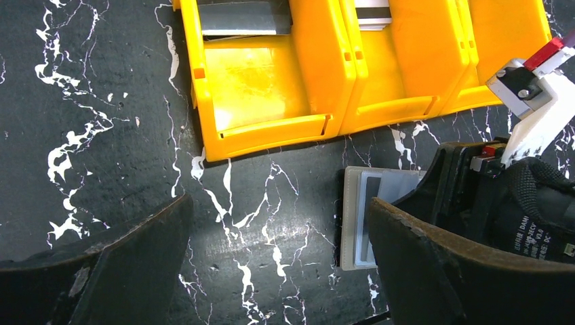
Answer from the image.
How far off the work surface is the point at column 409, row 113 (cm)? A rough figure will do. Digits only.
4

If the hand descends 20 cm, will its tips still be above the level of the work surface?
nope

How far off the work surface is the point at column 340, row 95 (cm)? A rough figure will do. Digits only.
6

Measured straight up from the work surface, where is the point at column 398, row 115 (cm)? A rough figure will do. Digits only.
4

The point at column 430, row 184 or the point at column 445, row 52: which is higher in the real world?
point at column 430, row 184

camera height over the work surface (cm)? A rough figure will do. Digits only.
27

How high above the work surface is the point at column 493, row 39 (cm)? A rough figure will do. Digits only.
3

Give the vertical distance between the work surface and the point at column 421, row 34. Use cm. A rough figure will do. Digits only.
4

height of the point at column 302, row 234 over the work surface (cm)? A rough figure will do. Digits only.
0

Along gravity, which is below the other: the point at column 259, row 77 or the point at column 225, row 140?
point at column 259, row 77

